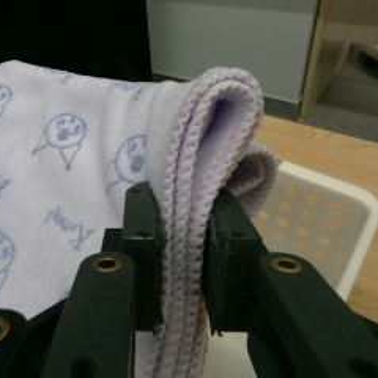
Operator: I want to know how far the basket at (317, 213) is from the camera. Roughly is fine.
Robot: 24cm
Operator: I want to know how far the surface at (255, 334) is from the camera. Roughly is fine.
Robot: 8cm
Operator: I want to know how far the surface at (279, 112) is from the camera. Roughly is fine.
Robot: 146cm
